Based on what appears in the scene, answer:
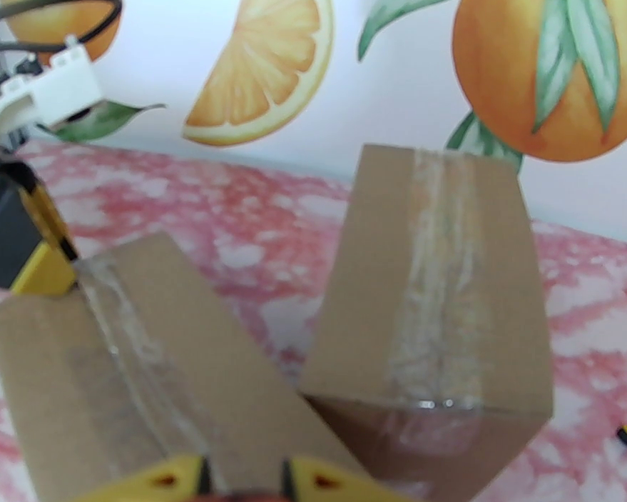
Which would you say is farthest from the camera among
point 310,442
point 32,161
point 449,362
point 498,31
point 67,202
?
point 32,161

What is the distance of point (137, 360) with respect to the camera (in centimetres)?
22.3

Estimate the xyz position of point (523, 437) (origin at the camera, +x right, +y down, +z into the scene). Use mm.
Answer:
(117, 99, 221)

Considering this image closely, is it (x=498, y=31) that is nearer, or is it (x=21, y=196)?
(x=21, y=196)

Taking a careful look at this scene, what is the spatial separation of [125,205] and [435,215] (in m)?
0.433

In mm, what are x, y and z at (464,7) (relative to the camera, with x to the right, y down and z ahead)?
(175, -264, 451)

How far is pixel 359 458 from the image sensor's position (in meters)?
0.261

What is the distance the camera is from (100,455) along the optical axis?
18.4cm

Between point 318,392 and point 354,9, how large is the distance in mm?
442

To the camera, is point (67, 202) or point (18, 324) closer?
point (18, 324)

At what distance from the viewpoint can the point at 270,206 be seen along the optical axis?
0.586 m

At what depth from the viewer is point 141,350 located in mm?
228

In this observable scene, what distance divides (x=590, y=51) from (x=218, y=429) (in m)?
0.525

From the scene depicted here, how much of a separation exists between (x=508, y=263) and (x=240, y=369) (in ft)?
0.568

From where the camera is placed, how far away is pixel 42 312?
0.241m

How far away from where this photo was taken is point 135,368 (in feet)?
0.720

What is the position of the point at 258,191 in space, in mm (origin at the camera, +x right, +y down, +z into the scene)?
(-70, -78, 612)

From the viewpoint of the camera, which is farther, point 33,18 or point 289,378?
point 33,18

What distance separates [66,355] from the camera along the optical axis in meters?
0.222

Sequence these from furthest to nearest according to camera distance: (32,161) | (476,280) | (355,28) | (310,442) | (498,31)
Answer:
1. (32,161)
2. (355,28)
3. (498,31)
4. (476,280)
5. (310,442)

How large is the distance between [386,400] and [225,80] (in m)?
0.512

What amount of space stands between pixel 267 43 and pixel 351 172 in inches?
8.16

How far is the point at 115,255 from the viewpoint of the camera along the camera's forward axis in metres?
0.278
